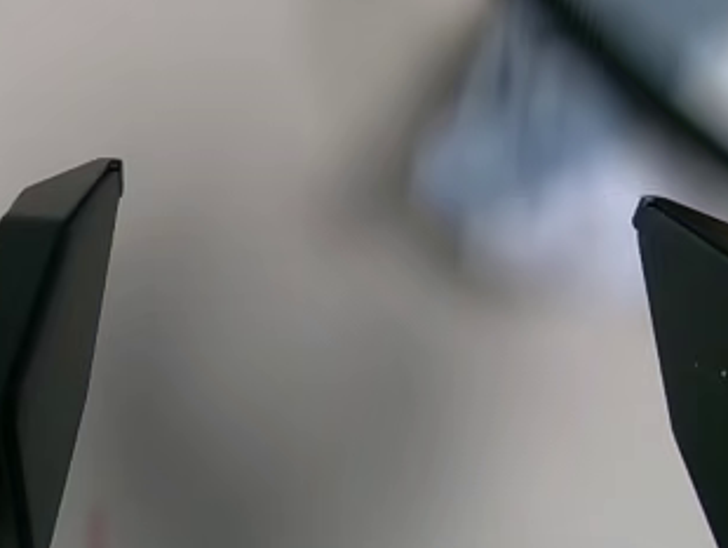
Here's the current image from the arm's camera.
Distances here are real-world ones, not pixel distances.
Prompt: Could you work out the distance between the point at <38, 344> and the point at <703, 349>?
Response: Somewhere around 74 mm.

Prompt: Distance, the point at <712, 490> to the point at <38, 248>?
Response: Somewhere around 78 mm.

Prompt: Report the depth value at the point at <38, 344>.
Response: 86 mm from the camera.

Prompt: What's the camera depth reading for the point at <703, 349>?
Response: That's 112 mm.

